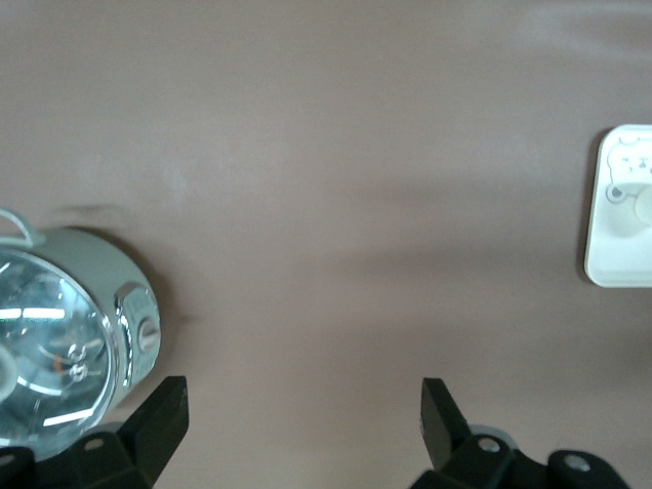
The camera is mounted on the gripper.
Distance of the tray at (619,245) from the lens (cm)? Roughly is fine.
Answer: 55 cm
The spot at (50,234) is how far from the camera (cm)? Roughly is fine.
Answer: 47 cm
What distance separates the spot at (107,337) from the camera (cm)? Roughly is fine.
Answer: 42 cm
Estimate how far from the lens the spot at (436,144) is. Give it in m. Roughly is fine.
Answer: 0.53 m
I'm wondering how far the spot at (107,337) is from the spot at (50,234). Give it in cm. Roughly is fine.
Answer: 15 cm
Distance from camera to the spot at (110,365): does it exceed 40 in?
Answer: No
